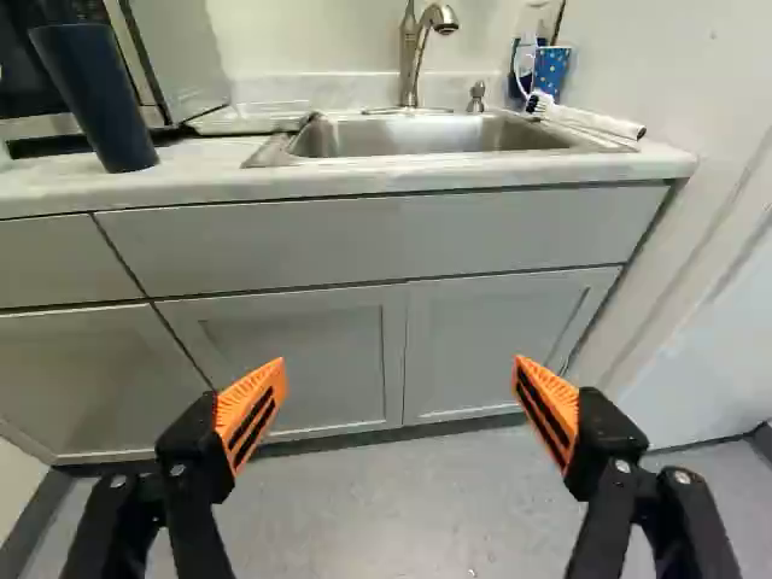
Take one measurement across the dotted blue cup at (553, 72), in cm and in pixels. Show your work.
Real size ≈ 8.4 cm
Edges: (534, 69), (566, 75)
Apparent size = √((566 − 534)² + (75 − 69)²) = 33 px
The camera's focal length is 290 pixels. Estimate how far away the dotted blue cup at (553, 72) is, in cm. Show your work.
Depth = focal length × real size ÷ apparent size = 290 × 8.4 ÷ 33 = 73.8 cm
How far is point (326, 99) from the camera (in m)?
0.828
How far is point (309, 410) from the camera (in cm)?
76.6
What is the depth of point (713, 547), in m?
0.077
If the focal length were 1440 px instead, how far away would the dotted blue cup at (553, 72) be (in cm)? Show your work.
Depth = focal length × real size ÷ apparent size = 1440 × 8.4 ÷ 33 = 366.5 cm
